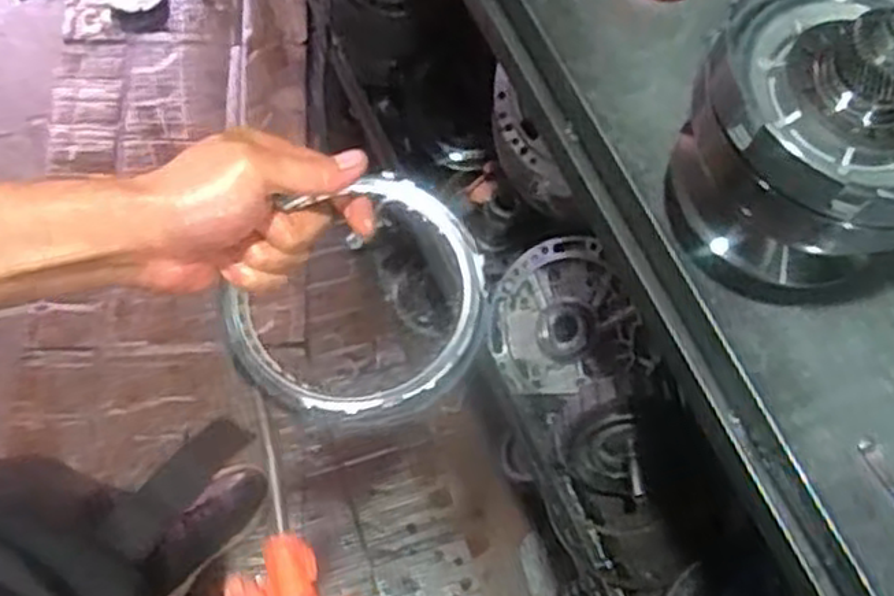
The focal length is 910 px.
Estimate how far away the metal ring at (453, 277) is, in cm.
53.2
